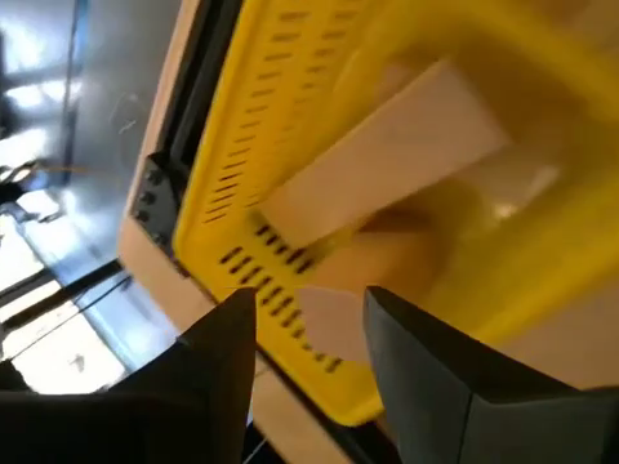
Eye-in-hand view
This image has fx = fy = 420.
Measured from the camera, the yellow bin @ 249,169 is 18 cm away.
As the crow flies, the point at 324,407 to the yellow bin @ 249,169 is 11 cm.
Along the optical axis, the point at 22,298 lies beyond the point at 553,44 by 280 cm.
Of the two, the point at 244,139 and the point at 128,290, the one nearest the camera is the point at 244,139.
